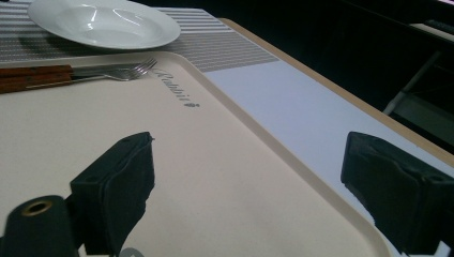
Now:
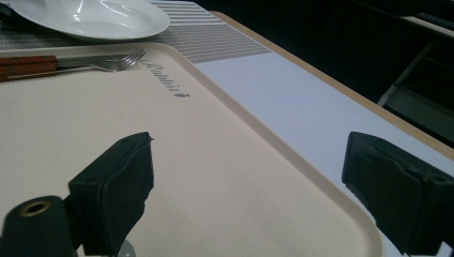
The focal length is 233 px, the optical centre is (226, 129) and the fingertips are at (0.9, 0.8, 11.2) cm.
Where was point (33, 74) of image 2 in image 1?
[50, 84]
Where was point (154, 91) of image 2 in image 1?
[165, 100]
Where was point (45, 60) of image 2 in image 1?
[61, 70]
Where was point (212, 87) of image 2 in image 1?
[221, 96]
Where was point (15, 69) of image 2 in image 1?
[33, 78]
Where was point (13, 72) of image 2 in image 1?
[31, 82]
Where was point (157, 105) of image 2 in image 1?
[168, 114]
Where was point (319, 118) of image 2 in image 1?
[325, 127]
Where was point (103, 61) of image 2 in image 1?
[116, 70]
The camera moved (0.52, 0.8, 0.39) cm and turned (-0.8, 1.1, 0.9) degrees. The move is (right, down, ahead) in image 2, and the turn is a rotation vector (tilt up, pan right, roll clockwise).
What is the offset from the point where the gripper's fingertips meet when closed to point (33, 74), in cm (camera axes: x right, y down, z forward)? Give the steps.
In image 1: (50, 84)
Lens distortion: small
Without the rotation = (50, 84) rotated by (0.8, -1.1, -0.9) degrees = (42, 83)
Shift in x = 42 - 33 = 9 px, too small to triangulate
Depth by eye ≈ 24.4 cm
Right of the camera ≈ -20.4 cm
Down from the camera ≈ -5.8 cm
Offset = (right, down, depth) - fingertips = (-20.4, -5.8, 24.4) - (0.9, 0.8, 11.2) = (-21.3, -6.6, 13.2) cm
Between the fingers? no
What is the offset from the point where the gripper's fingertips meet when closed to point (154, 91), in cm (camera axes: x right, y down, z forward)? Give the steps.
In image 1: (165, 100)
Lens distortion: small
Without the rotation = (165, 100) rotated by (0.8, -1.1, -0.9) degrees = (160, 98)
Shift in y = 98 - 91 = 7 px, too small to triangulate
Depth by eye ≈ 28.1 cm
Right of the camera = (x - centre x) × depth / focal length = (154 - 226) × 28.1 / 233 = -8.7 cm
Down from the camera = (y - centre y) × depth / focal length = (91 - 129) × 28.1 / 233 = -4.6 cm
Offset = (right, down, depth) - fingertips = (-8.7, -4.6, 28.1) - (0.9, 0.8, 11.2) = (-9.6, -5.4, 16.9) cm
Between the fingers? no
